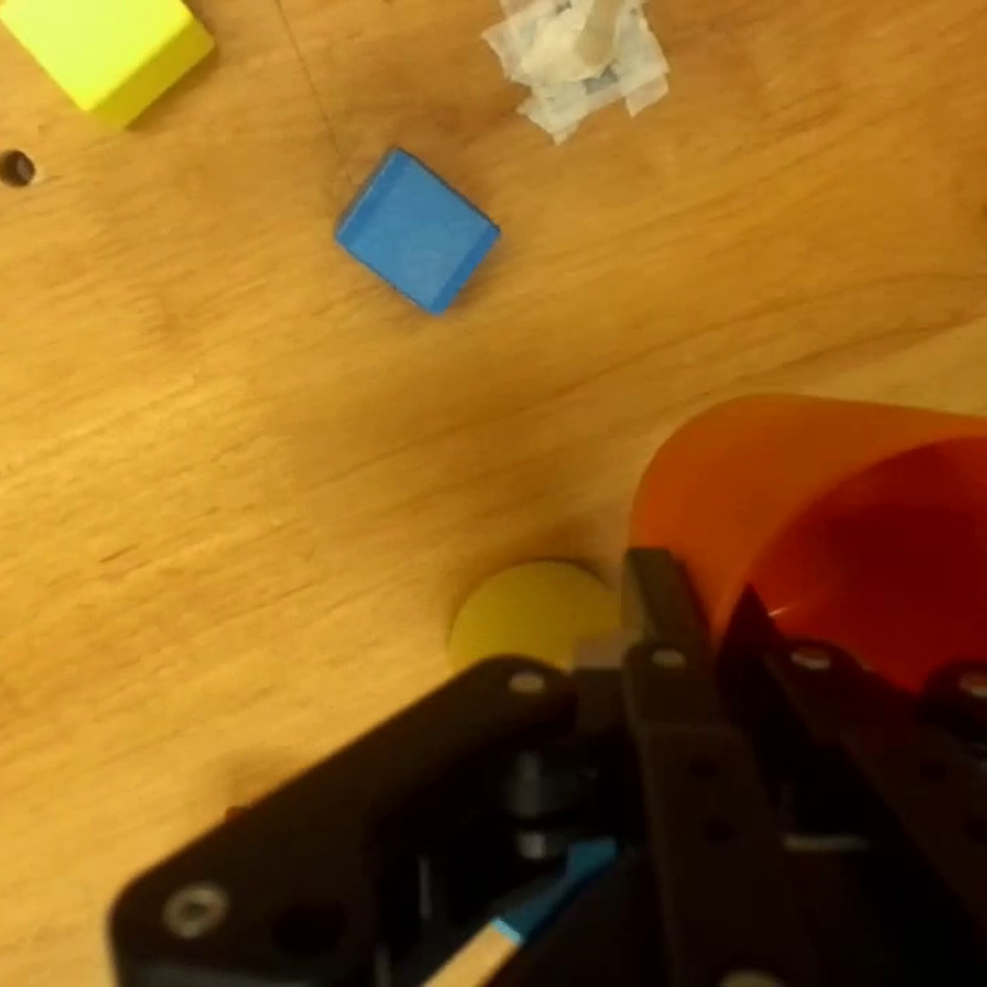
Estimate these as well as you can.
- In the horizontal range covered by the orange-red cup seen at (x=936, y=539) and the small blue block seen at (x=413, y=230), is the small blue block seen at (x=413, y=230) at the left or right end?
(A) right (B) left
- B
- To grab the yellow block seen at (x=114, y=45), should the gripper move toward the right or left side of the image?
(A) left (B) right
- A
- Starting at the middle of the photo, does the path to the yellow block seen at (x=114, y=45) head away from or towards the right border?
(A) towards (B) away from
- B
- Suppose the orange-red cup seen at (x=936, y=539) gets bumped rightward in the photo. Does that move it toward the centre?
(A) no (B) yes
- A
